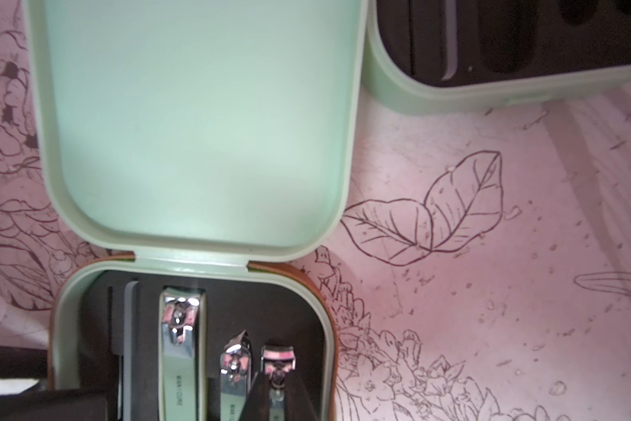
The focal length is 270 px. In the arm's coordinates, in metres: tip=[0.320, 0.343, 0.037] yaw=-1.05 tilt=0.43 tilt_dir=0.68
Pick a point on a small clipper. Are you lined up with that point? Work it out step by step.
Small clipper: at (276, 361)
Going straight down, the gripper lands at: (278, 380)
Error right in the image: about -0.001 m
Error up in the image: about 0.005 m
Image right, in the arm's axes = (cos(yaw), sin(yaw)) = (cos(-1.05), sin(-1.05)) = (0.498, -0.867)
Image up, in the arm's axes = (-sin(yaw), cos(yaw)) = (0.867, 0.498)
Move = error right * image right + error up * image up = -0.001 * (0.498, -0.867) + 0.005 * (0.867, 0.498) = (0.004, 0.003) m
Target = tip + move = (0.320, 0.343) + (0.004, 0.003) = (0.324, 0.346) m
Distance to move = sqrt(0.004^2 + 0.003^2) = 0.005 m
Lined up (within 0.02 m)? 0.005 < 0.02, so yes
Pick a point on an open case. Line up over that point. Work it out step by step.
Open case: at (200, 120)
Going straight down, the gripper lands at: (278, 380)
Error right in the image: about -0.028 m
Error up in the image: about 0.086 m
Image right, in the arm's axes = (cos(yaw), sin(yaw)) = (cos(-1.05), sin(-1.05)) = (0.498, -0.867)
Image up, in the arm's axes = (-sin(yaw), cos(yaw)) = (0.867, 0.498)
Move = error right * image right + error up * image up = -0.028 * (0.498, -0.867) + 0.086 * (0.867, 0.498) = (0.061, 0.067) m
Target = tip + move = (0.320, 0.343) + (0.061, 0.067) = (0.381, 0.410) m
Distance to move = sqrt(0.061^2 + 0.067^2) = 0.091 m
Lined up before moving (within 0.02 m)? 0.091 >= 0.02, so no
